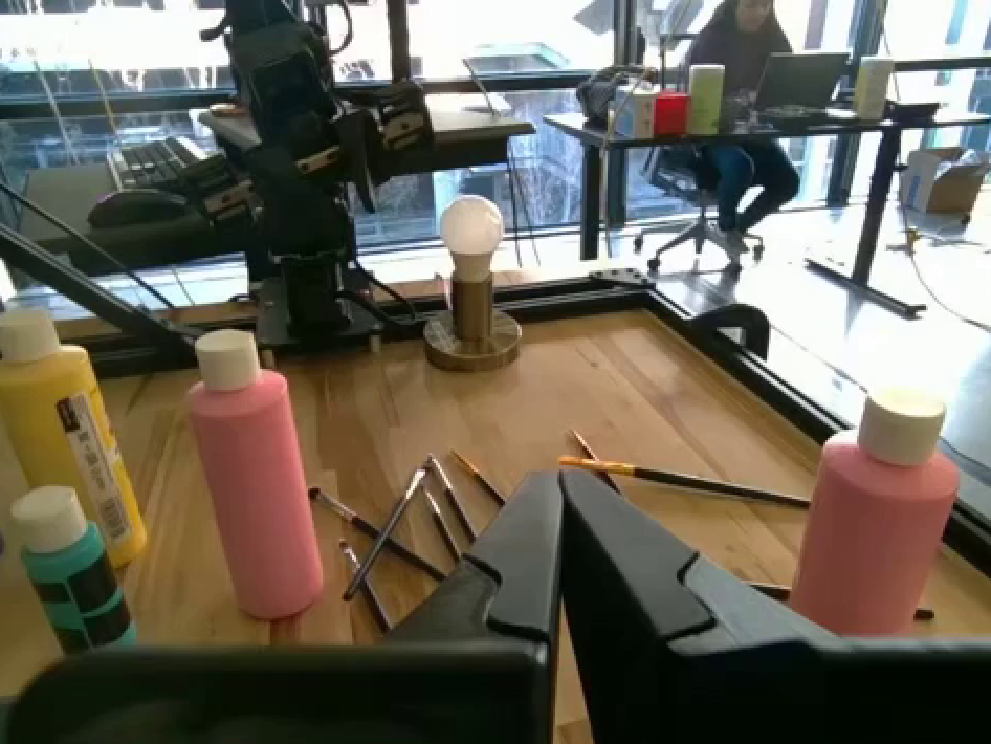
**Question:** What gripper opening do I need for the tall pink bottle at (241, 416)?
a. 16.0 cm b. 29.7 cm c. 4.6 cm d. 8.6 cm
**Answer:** c

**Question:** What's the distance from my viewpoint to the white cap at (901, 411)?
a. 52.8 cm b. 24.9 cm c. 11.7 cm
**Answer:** b

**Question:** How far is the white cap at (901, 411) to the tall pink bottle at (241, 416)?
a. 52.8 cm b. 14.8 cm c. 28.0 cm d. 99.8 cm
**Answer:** c

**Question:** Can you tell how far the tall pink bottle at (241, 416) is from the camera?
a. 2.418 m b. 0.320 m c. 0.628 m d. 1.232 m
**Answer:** b

